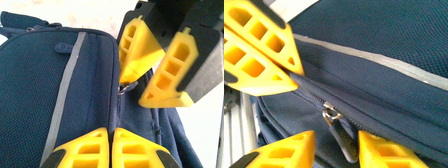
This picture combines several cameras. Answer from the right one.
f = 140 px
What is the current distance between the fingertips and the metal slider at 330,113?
0.7 in
